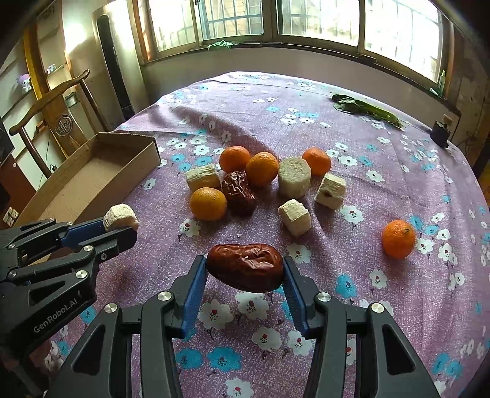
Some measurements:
How far should the jaws open to grab the orange located at (208, 202)? 1.3 inches.
I'm trying to tell which is farther from the camera, the purple flowered cloth or the orange located at (208, 202). The orange.
Using depth, how far is the wrinkled red date located at (252, 268) from the box located at (97, 177)? 11.4 inches.
